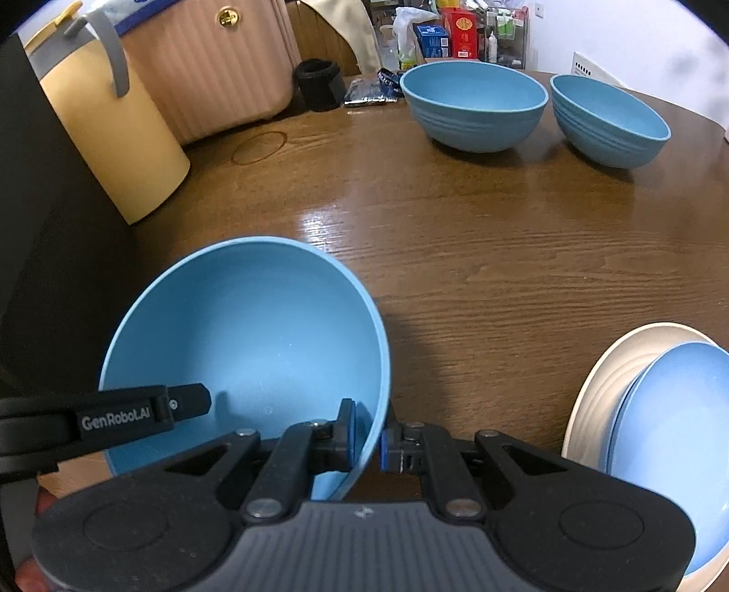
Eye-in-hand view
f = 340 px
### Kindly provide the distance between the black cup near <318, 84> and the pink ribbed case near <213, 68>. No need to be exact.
15 cm

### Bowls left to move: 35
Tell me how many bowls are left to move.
35 bowls

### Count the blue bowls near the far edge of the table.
Two

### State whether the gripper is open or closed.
Closed on a bowl's rim

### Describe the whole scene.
A black gripper holds the rim of a blue bowl over a brown wooden table. Two more blue bowls stand near the far edge, and a cream plate with blue dishware on it is at the lower right. A yellow jug, a small black container and some packages are in the background.

